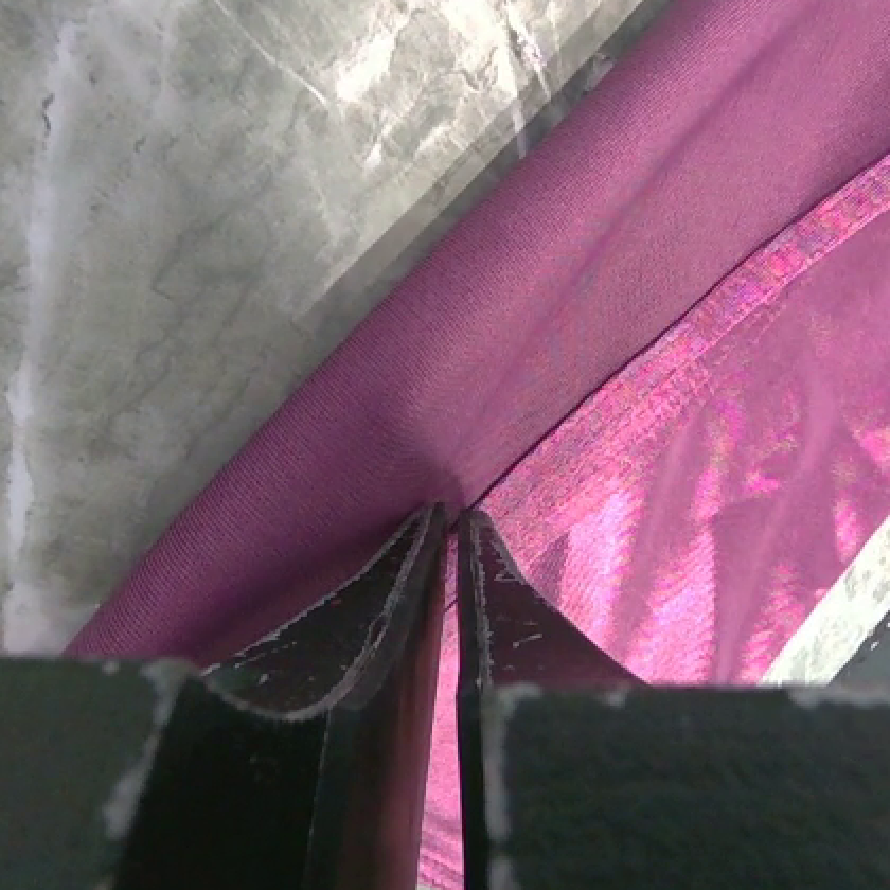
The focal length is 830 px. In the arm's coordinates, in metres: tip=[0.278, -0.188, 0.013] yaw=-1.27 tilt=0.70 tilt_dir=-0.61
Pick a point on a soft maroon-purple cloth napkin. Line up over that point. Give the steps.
Soft maroon-purple cloth napkin: pixel (691, 348)
Spot straight below the gripper: (432, 511)
Offset right in the picture ≈ 0.059 m
Offset up in the picture ≈ 0.021 m
Picture right, in the arm's axes = (cos(yaw), sin(yaw)) = (cos(-1.27), sin(-1.27)) = (0.296, -0.955)
Picture up, in the arm's axes = (-sin(yaw), cos(yaw)) = (0.955, 0.296)
Move = offset right * picture right + offset up * picture up = 0.059 * (0.296, -0.955) + 0.021 * (0.955, 0.296) = (0.038, -0.050) m
Goal = tip + move = (0.278, -0.188) + (0.038, -0.050) = (0.316, -0.238) m
Length of the move = sqrt(0.038^2 + (-0.050)^2) = 0.063 m
Lined up already (within 0.02 m)? 0.063 >= 0.02, so no
